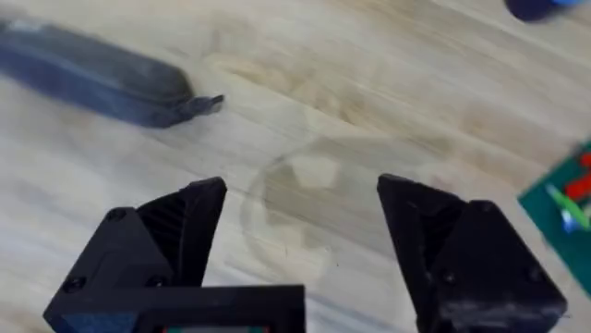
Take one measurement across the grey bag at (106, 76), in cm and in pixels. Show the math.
Real span ≈ 7.2 cm
Opposite edges: (95, 109), (116, 47)
Span in pixels = √((116 − 95)² + (109 − 47)²) = 65 px
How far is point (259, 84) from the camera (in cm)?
42.1
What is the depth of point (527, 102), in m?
0.426
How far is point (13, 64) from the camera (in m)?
0.339
